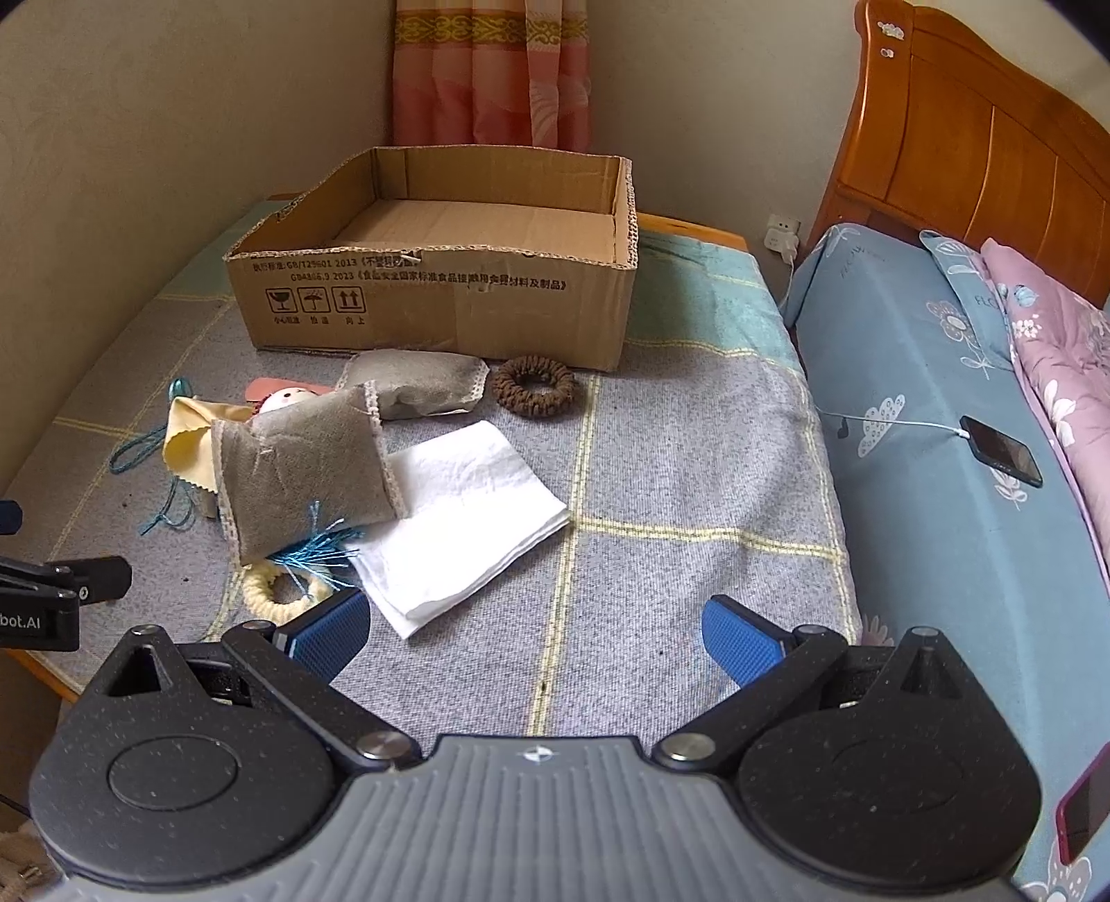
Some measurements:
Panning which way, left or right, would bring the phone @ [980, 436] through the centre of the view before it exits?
right
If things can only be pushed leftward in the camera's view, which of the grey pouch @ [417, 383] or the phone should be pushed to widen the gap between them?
the grey pouch
